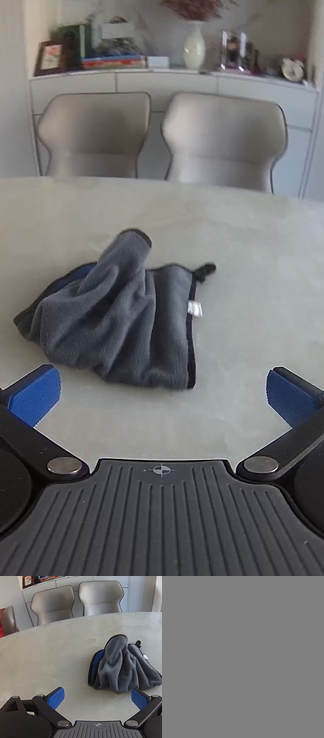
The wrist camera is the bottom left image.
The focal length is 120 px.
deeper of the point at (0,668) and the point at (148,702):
The point at (0,668).
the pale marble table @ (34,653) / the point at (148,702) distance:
48.9 cm.
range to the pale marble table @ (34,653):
49.1 cm.
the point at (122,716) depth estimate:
25.4 cm.
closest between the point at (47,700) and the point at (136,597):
The point at (47,700).
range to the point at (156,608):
121.1 cm.
